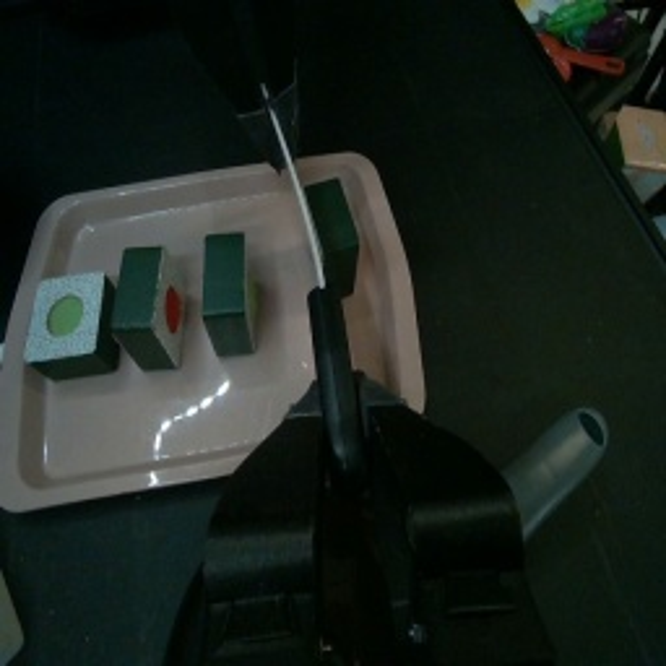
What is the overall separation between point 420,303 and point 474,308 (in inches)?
1.28

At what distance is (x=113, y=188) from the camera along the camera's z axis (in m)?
0.266

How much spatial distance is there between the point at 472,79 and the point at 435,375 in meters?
0.196

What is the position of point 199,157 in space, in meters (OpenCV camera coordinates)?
(-0.096, -0.096, 0.290)

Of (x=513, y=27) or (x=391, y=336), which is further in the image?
(x=513, y=27)

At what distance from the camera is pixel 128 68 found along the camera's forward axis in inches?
12.86

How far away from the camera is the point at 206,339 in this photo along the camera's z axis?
0.777 ft

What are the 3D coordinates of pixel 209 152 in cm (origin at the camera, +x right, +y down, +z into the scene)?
(-8.9, -9.9, 29.2)

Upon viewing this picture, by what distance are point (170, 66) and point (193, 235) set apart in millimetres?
139

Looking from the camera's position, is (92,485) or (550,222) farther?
(550,222)

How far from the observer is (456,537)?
7.2cm

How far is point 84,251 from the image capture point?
26.1cm

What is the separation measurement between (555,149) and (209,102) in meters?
0.257

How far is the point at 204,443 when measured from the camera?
0.213m

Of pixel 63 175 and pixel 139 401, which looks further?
pixel 63 175

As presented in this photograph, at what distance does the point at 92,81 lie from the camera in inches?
12.63

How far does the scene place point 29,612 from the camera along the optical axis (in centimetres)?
18.5

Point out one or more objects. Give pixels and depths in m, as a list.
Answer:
- pink tray (107, 443): 0.213 m
